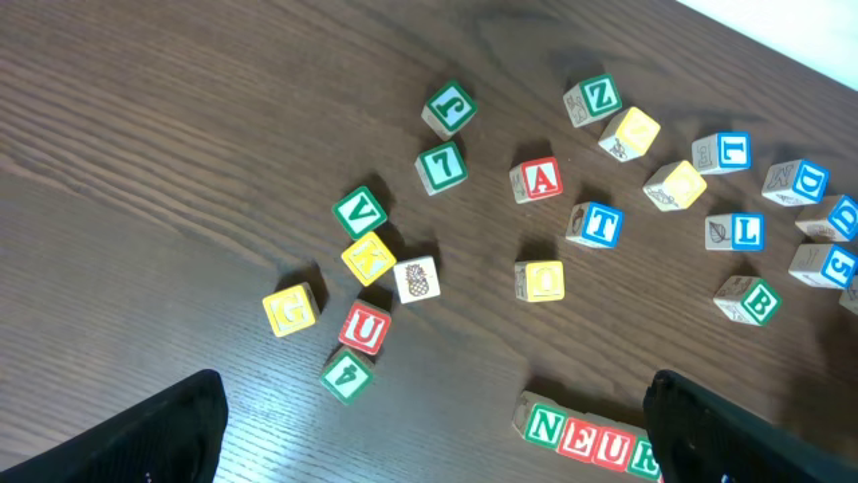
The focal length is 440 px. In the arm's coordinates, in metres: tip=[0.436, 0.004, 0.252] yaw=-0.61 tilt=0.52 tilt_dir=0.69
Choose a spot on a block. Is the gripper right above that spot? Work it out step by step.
Block: pixel (797, 179)
Spot straight below the gripper: (381, 298)
Gap right in the picture ≈ 0.348 m
Gap up in the picture ≈ 0.102 m
Picture right, in the arm's axes = (cos(yaw), sin(yaw)) = (cos(-0.61), sin(-0.61)) = (0.820, -0.573)
Picture up, in the arm's axes = (-sin(yaw), cos(yaw)) = (0.573, 0.820)
Move = gap right × picture right + gap up × picture up = 0.348 × (0.820, -0.573) + 0.102 × (0.573, 0.820) = (0.344, -0.116) m
Target = tip + move = (0.436, 0.004) + (0.344, -0.116) = (0.780, -0.112) m
Length of the move = √(0.344² + (-0.116)²) = 0.363 m
Lined up (within 0.02 m)? 0.363 ≥ 0.02, so no
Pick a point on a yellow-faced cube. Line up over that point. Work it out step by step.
Yellow-faced cube: pixel (368, 256)
Spot straight below the gripper: (381, 298)
Gap right in the picture ≈ -0.011 m
Gap up in the picture ≈ 0.033 m
Picture right, in the arm's axes = (cos(yaw), sin(yaw)) = (cos(-0.61), sin(-0.61)) = (0.820, -0.573)
Picture up, in the arm's axes = (-sin(yaw), cos(yaw)) = (0.573, 0.820)
Move = gap right × picture right + gap up × picture up = -0.011 × (0.820, -0.573) + 0.033 × (0.573, 0.820) = (0.010, 0.033) m
Target = tip + move = (0.436, 0.004) + (0.010, 0.033) = (0.446, 0.037) m
Length of the move = √(0.010² + 0.033²) = 0.034 m
Lined up to begin with (within 0.02 m)? 0.034 ≥ 0.02, so no
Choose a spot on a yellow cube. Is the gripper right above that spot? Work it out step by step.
Yellow cube: pixel (290, 306)
Spot straight below the gripper: (381, 298)
Gap right in the picture ≈ -0.066 m
Gap up in the picture ≈ -0.003 m
Picture right, in the arm's axes = (cos(yaw), sin(yaw)) = (cos(-0.61), sin(-0.61)) = (0.820, -0.573)
Picture up, in the arm's axes = (-sin(yaw), cos(yaw)) = (0.573, 0.820)
Move = gap right × picture right + gap up × picture up = -0.066 × (0.820, -0.573) + (-0.003) × (0.573, 0.820) = (-0.056, 0.035) m
Target = tip + move = (0.436, 0.004) + (-0.056, 0.035) = (0.380, 0.039) m
Length of the move = √((-0.056)² + 0.035²) = 0.066 m
Lined up (within 0.02 m)? 0.066 ≥ 0.02, so no
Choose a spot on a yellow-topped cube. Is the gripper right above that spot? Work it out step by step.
Yellow-topped cube: pixel (633, 129)
Spot straight below the gripper: (381, 298)
Gap right in the picture ≈ 0.198 m
Gap up in the picture ≈ 0.137 m
Picture right, in the arm's axes = (cos(yaw), sin(yaw)) = (cos(-0.61), sin(-0.61)) = (0.820, -0.573)
Picture up, in the arm's axes = (-sin(yaw), cos(yaw)) = (0.573, 0.820)
Move = gap right × picture right + gap up × picture up = 0.198 × (0.820, -0.573) + 0.137 × (0.573, 0.820) = (0.241, -0.001) m
Target = tip + move = (0.436, 0.004) + (0.241, -0.001) = (0.677, 0.003) m
Length of the move = √(0.241² + (-0.001)²) = 0.241 m
Lined up (within 0.02 m)? 0.241 ≥ 0.02, so no
